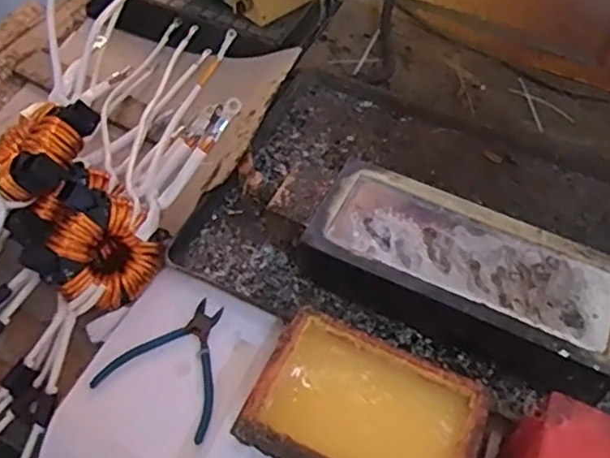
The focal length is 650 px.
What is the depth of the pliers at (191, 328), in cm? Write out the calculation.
Opposite edges: (89, 387), (223, 308)
True size parallel to the image plane ≈ 16.2 cm
Apparent size = √((223 − 89)² + (387 − 308)²) = 156 px
Depth = focal length × true size ÷ apparent size = 650 × 16.2 ÷ 156 = 67.5 cm
